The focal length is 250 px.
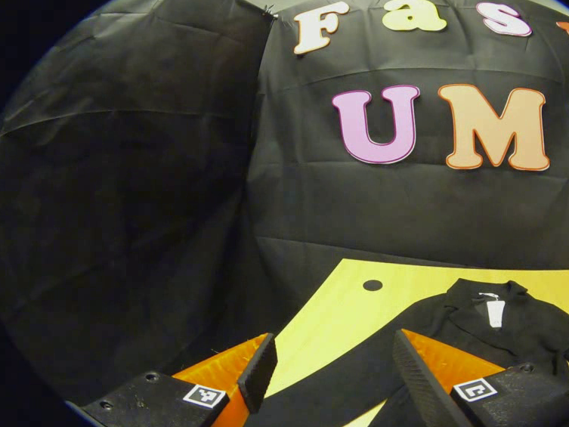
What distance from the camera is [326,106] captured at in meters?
0.778

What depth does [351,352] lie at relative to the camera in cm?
35.6

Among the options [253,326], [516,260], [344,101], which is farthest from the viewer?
[253,326]

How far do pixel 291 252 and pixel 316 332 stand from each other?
521 mm

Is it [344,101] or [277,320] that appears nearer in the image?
[344,101]

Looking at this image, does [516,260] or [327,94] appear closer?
[516,260]

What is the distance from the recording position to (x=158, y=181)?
59.0 cm

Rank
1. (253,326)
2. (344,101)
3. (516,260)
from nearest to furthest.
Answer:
(516,260)
(344,101)
(253,326)

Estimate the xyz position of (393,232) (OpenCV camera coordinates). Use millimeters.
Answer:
(358, 70, 730)

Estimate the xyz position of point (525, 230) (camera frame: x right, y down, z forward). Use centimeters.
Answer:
(71.0, 4.7, 43.9)

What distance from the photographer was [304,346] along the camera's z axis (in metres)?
0.405

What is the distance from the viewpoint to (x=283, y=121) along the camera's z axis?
2.920 ft

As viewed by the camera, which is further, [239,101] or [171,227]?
[239,101]

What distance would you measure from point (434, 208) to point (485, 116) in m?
0.381

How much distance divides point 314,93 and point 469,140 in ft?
1.886

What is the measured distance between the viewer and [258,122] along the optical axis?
91.9 centimetres

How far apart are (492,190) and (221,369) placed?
777 millimetres

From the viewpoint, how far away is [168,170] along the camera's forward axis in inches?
24.35

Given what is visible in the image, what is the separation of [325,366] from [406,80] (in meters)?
0.888

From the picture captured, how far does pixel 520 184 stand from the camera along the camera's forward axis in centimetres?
43.5

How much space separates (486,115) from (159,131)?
0.935m

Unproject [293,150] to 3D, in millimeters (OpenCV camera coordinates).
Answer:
(28, -271, 887)

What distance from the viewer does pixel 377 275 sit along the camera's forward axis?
601mm
